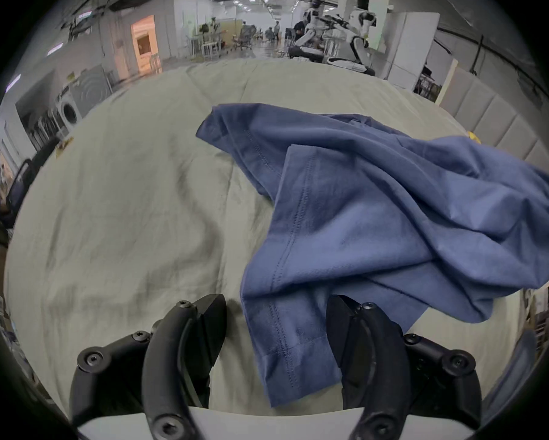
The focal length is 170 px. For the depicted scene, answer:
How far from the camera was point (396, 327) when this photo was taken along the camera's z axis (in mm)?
67

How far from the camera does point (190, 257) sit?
11.8 centimetres

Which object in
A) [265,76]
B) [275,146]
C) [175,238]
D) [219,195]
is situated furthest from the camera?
[265,76]

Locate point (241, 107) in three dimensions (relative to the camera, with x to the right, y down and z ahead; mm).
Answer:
(-38, -128, 169)

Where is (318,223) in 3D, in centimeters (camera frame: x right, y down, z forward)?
(4.0, 0.3, 15.3)

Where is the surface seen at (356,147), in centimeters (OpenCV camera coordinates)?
(8.8, -7.8, 16.4)

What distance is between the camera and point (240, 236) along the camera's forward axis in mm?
128

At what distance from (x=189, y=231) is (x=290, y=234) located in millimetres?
85

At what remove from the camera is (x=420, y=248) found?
0.482 ft

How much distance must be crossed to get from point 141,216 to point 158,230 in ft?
0.097

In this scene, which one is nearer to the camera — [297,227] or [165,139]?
[297,227]

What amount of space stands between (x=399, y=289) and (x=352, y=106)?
1.072ft

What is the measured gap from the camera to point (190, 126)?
0.673 ft

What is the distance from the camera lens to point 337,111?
0.826 feet

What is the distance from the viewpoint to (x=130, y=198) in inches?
5.54

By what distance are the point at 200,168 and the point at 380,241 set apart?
0.192 meters

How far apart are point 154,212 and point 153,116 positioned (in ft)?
0.780

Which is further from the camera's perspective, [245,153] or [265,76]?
[265,76]

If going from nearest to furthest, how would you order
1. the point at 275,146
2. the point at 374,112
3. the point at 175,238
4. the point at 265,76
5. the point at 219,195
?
the point at 175,238 → the point at 219,195 → the point at 275,146 → the point at 374,112 → the point at 265,76

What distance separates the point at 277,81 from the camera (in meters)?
0.320

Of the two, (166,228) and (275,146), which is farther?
(275,146)

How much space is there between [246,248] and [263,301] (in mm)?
51

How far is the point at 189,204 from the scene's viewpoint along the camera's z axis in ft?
0.460
